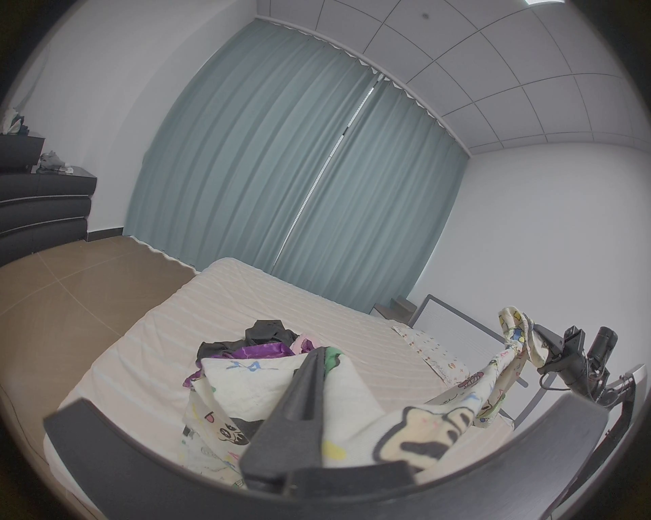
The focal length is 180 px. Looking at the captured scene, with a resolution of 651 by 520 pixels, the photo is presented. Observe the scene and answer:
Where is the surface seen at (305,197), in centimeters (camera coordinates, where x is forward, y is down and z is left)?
(154.0, -57.0, 16.8)

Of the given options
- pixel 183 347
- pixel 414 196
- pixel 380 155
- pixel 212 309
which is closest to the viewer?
pixel 183 347

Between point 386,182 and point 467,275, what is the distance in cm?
125.5

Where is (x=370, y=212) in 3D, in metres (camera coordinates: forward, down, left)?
(1.708, -0.482, -0.472)

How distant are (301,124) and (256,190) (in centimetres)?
75.7

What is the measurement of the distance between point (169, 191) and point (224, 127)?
31.30 inches

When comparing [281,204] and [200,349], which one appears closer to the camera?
[200,349]

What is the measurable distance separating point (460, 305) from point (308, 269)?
1537 millimetres

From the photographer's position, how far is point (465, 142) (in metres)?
1.666

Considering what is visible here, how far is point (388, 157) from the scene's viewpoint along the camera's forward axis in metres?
1.603

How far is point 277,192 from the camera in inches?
58.04

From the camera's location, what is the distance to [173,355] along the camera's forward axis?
348 millimetres

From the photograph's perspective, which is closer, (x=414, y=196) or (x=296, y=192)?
(x=296, y=192)

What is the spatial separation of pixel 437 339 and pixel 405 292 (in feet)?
2.436

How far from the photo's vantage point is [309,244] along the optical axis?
165.5 cm

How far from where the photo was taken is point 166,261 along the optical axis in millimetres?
1362

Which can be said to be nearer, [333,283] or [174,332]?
[174,332]

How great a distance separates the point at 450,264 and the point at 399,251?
0.603m

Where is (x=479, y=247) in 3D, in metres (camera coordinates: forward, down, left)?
(1.398, -0.121, -1.566)

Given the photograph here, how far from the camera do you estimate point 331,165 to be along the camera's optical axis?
1.513 m

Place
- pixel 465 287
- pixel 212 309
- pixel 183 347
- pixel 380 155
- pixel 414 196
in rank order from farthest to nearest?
pixel 414 196
pixel 380 155
pixel 465 287
pixel 212 309
pixel 183 347

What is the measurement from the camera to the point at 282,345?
52.2 cm

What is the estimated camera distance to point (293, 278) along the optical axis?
169.6 centimetres
